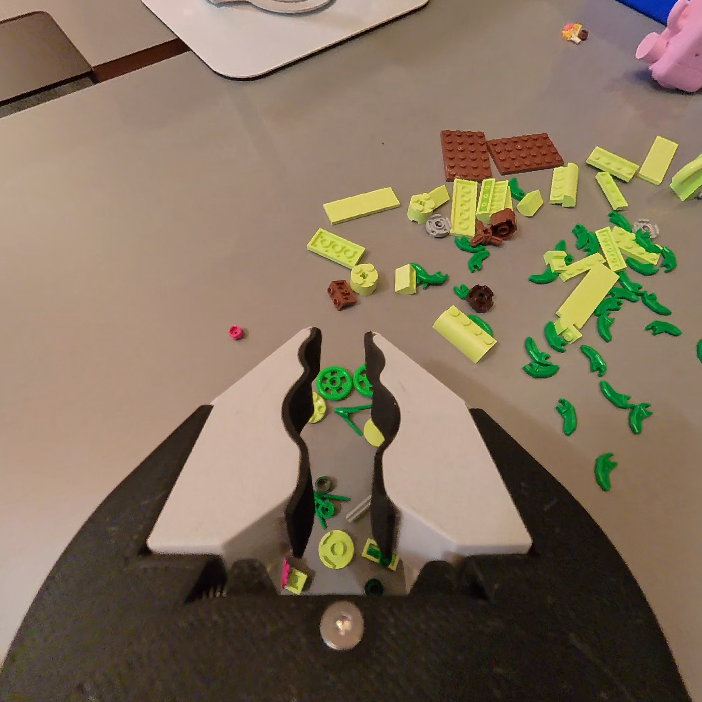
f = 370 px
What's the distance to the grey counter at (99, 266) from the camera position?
22.1 cm
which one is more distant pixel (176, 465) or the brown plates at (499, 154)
The brown plates at (499, 154)
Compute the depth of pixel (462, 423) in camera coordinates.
9.0 cm
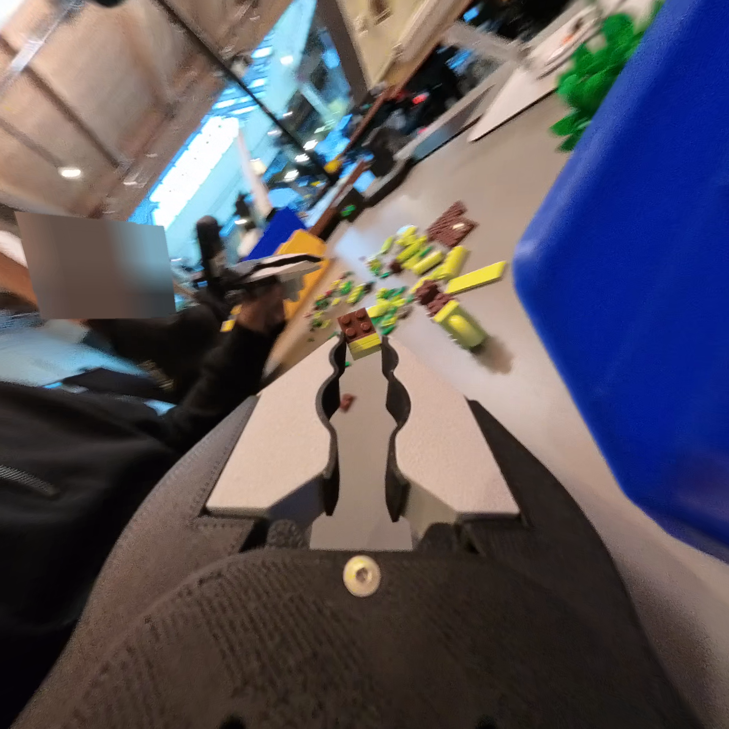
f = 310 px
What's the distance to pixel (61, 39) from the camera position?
307.9 cm
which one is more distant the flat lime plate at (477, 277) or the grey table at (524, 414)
The flat lime plate
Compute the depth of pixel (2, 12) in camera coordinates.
216.9 cm
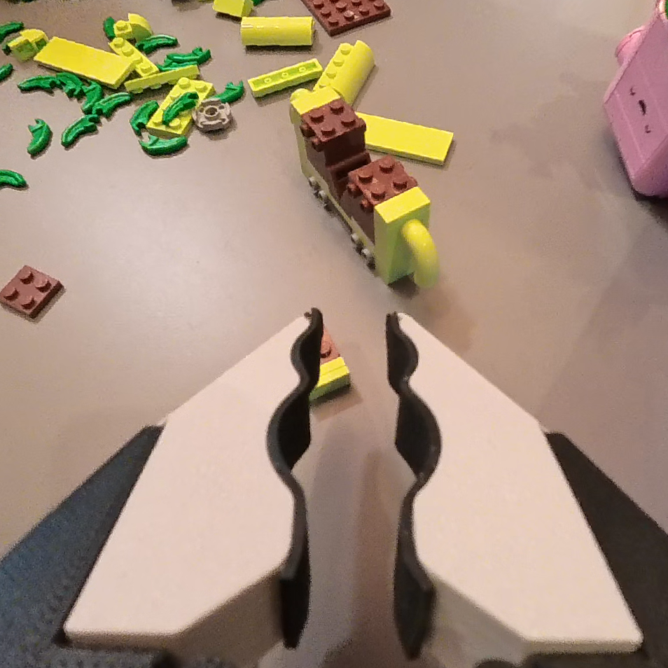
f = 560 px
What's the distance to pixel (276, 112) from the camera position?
24.8 cm
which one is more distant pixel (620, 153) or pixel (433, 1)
Pixel (433, 1)
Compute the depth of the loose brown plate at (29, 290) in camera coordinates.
20.5 cm
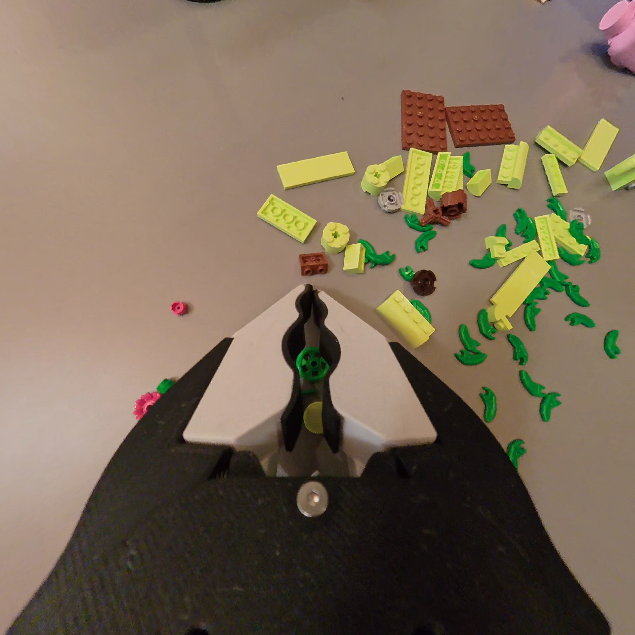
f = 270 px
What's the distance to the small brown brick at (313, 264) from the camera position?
15.4 cm
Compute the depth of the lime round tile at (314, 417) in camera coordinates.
14.0 cm
